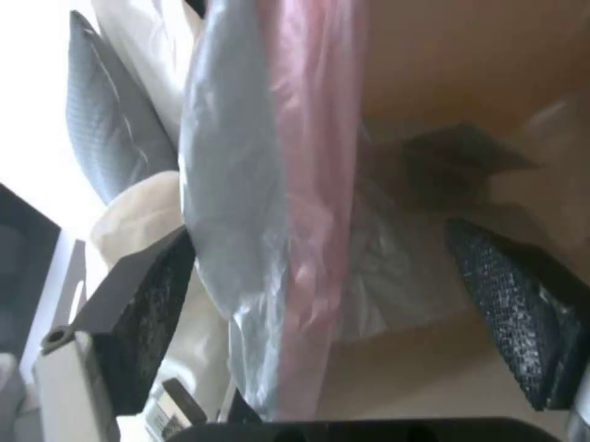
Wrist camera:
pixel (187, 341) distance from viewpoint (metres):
0.38
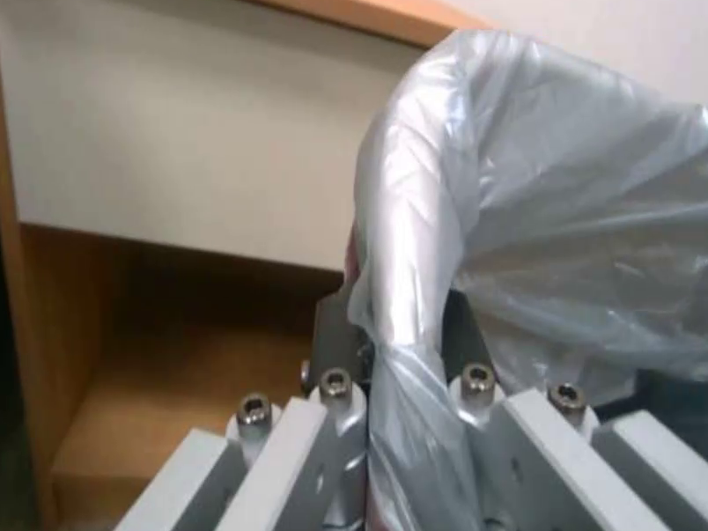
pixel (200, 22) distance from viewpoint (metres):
0.29
